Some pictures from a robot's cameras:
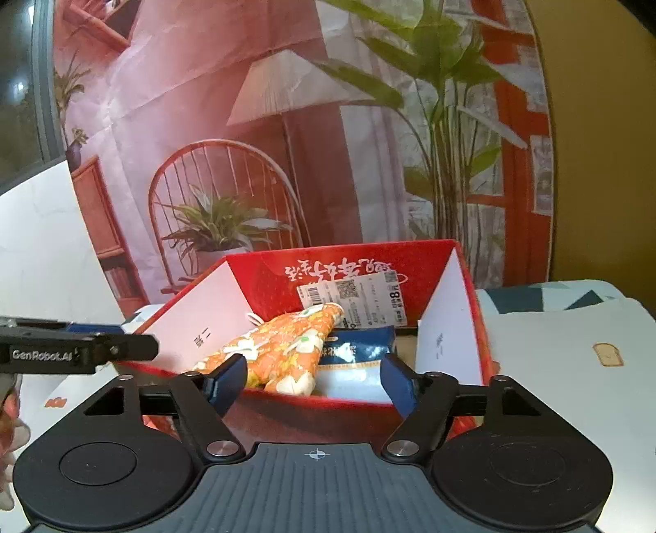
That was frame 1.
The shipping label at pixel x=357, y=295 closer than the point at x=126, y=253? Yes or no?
yes

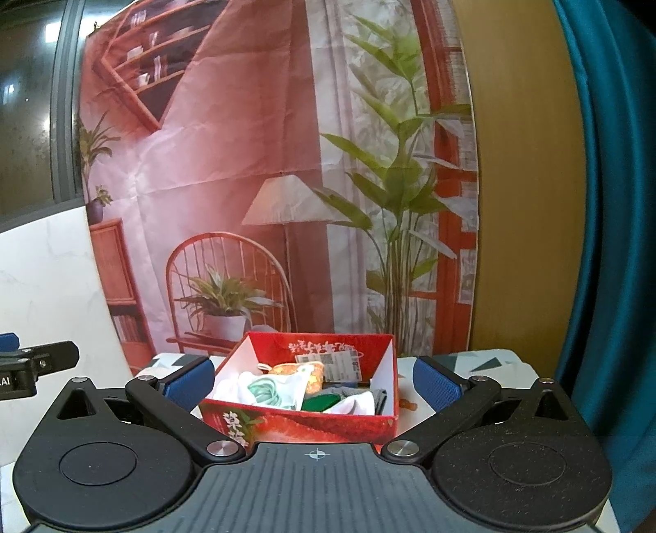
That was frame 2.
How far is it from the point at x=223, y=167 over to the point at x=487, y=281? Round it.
77 cm

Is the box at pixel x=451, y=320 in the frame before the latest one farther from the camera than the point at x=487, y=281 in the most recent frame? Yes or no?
no

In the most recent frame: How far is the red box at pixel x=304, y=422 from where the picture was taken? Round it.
40 cm

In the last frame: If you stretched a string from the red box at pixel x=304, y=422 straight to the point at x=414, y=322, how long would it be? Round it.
51 cm

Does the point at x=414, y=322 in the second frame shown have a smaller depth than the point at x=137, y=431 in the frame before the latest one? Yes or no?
no

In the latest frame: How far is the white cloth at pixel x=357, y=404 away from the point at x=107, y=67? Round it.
126 cm

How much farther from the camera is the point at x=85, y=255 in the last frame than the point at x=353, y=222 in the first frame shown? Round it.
45 cm

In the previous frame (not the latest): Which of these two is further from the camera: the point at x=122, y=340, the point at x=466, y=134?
the point at x=466, y=134

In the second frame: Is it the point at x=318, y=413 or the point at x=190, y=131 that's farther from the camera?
the point at x=190, y=131

